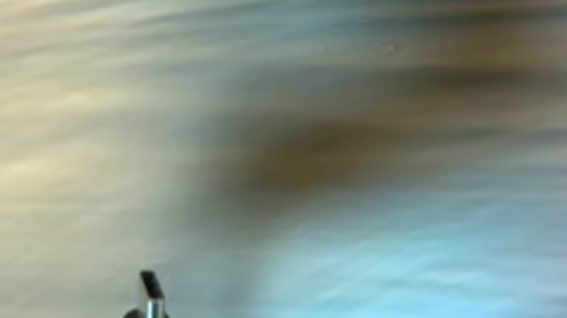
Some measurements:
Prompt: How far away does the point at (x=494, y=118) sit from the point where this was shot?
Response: 11.7 centimetres

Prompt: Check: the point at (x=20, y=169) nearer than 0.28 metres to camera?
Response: Yep

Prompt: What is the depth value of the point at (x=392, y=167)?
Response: 12.3 centimetres

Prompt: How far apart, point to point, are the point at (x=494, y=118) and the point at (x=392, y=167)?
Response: 1.9 centimetres

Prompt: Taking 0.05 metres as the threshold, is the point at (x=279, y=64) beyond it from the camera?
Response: Yep

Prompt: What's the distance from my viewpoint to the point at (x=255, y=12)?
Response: 11.8 centimetres

